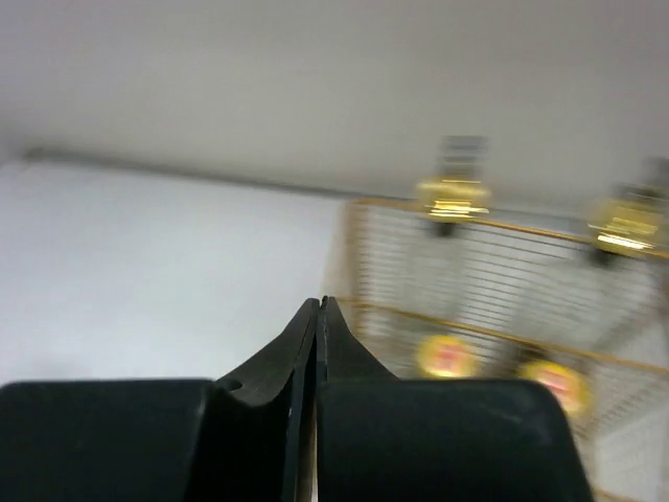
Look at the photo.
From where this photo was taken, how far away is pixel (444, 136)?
~545 mm.
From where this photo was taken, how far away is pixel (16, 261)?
~629 mm.
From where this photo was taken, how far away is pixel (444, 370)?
~268 mm.
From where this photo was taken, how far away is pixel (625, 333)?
~439 mm.
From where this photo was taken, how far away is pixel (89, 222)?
~665 mm.
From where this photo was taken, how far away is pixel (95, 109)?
~678 mm.
